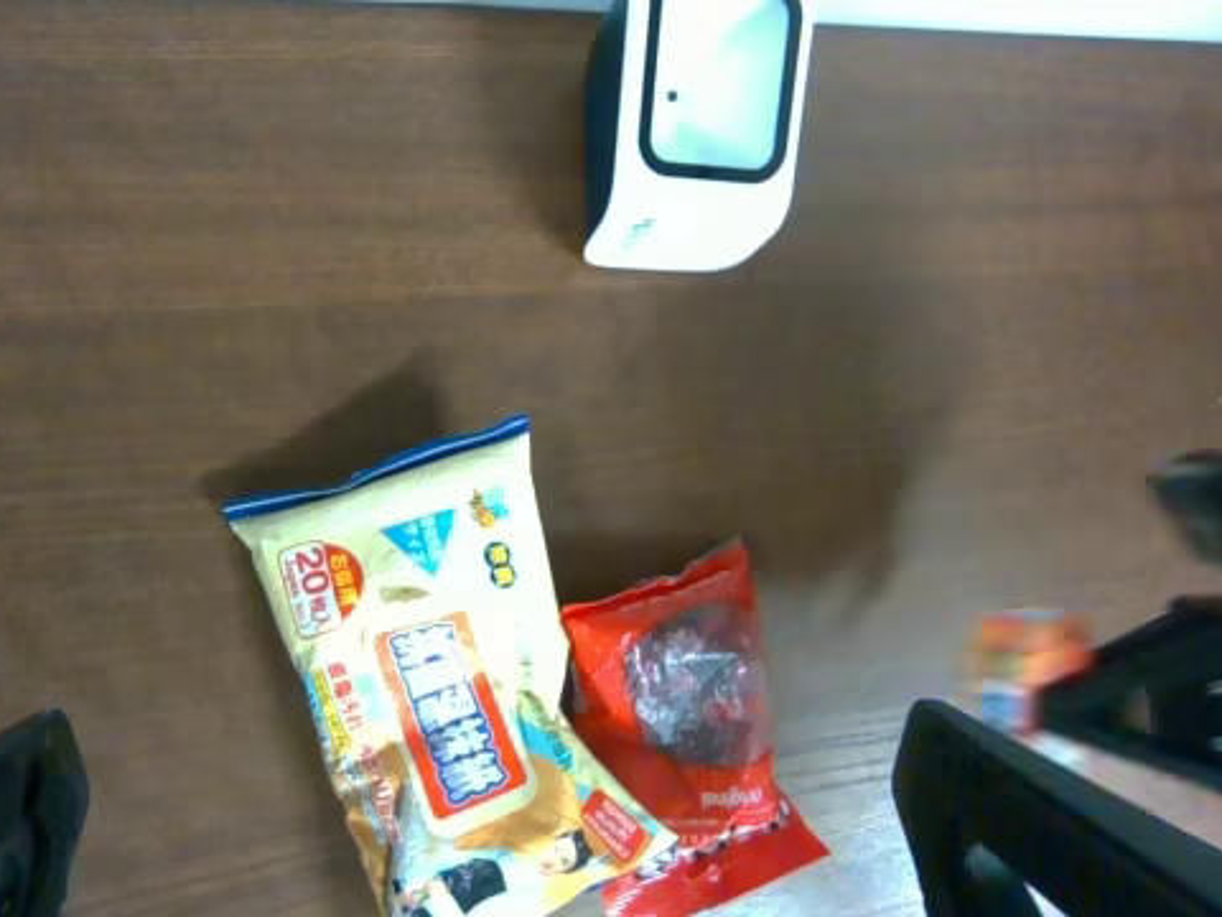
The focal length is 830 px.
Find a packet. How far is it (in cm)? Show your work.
Location: (497, 824)
Endpoints: (318, 733), (565, 645)
Apparent span = √((565 - 318)² + (733 - 645)²) = 262 px
True span ≈ 11.2 cm
Distance = focal length · true span / apparent span = 830 · 11.2 / 262 = 35.5 cm
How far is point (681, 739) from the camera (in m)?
0.39
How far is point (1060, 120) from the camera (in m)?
0.52
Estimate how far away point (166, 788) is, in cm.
36.0
